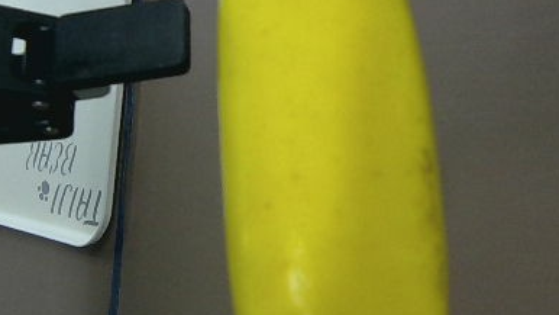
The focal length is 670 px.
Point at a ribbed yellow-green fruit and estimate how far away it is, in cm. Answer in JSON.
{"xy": [330, 157], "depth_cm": 11.2}
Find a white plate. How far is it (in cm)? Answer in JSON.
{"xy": [44, 187], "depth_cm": 62.5}
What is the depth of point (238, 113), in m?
0.12
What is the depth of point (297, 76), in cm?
11.5
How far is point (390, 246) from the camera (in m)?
0.11
